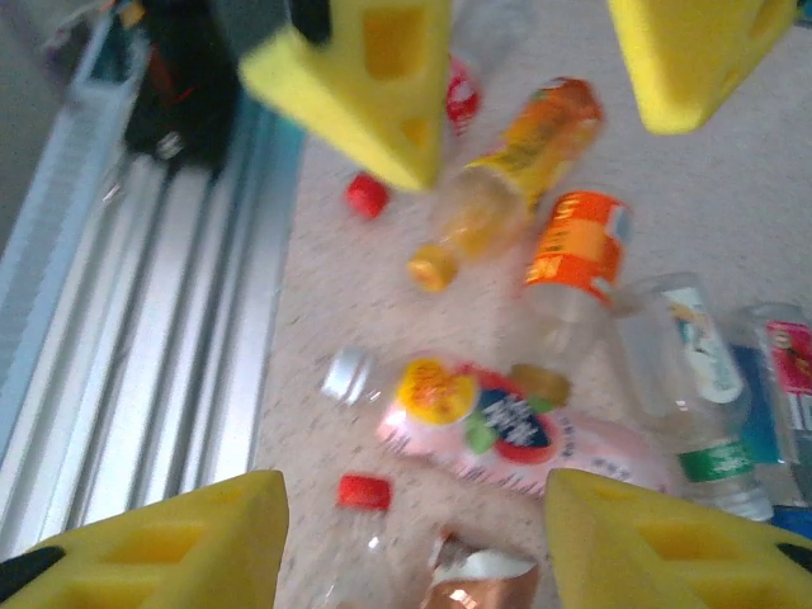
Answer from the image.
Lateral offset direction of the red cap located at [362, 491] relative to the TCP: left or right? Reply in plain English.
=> Left, that's it.
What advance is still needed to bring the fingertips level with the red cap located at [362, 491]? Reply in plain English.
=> Around 0.124 m forward.
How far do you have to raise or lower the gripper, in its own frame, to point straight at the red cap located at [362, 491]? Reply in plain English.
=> The gripper should go 0.129 m down.
